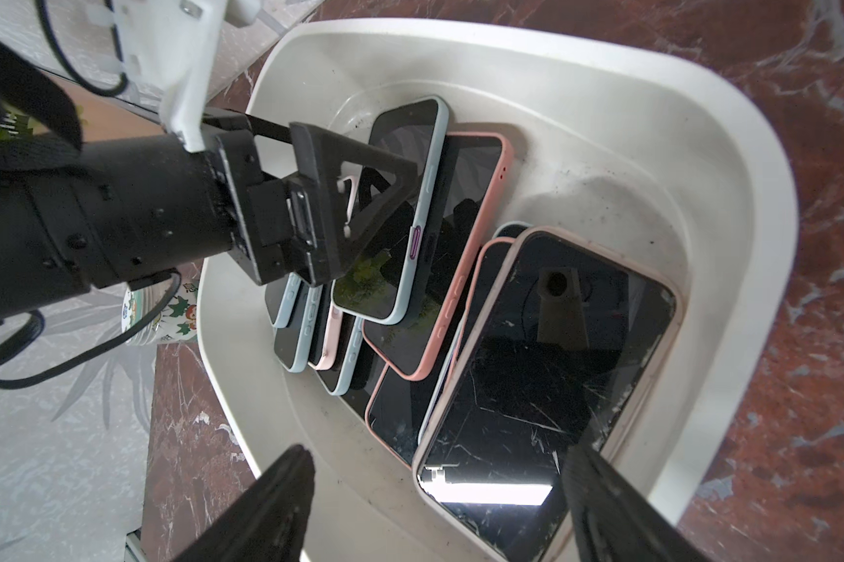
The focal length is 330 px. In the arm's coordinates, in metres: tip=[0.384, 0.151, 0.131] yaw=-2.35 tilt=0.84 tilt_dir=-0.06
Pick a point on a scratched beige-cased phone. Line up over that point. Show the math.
Scratched beige-cased phone: at (548, 361)
Spot straight below the gripper: (541, 400)
Offset right in the picture ≈ 0.004 m
Offset up in the picture ≈ 0.018 m
Picture right, in the arm's axes = (cos(yaw), sin(yaw)) = (cos(-2.35), sin(-2.35)) = (-0.703, -0.711)
Picture up, in the arm's axes = (-sin(yaw), cos(yaw)) = (0.711, -0.703)
Move = offset right × picture right + offset up × picture up = 0.004 × (-0.703, -0.711) + 0.018 × (0.711, -0.703) = (0.010, -0.015) m
New position = tip + move = (0.384, 0.151) + (0.010, -0.015) = (0.394, 0.136) m
Length of the move = √(0.010² + (-0.015)²) = 0.018 m
Lined up already (within 0.02 m)? 0.018 < 0.02, so yes
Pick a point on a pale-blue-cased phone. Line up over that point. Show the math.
Pale-blue-cased phone: at (411, 126)
Spot straight below the gripper: (541, 400)
Offset right in the picture ≈ -0.090 m
Offset up in the picture ≈ 0.163 m
Picture right, in the arm's axes = (cos(yaw), sin(yaw)) = (cos(-2.35), sin(-2.35)) = (-0.703, -0.711)
Picture up, in the arm's axes = (-sin(yaw), cos(yaw)) = (0.711, -0.703)
Move = offset right × picture right + offset up × picture up = -0.090 × (-0.703, -0.711) + 0.163 × (0.711, -0.703) = (0.179, -0.051) m
New position = tip + move = (0.384, 0.151) + (0.179, -0.051) = (0.563, 0.100) m
Length of the move = √(0.179² + (-0.051)²) = 0.186 m
Lined up already (within 0.02 m)? 0.186 ≥ 0.02, so no
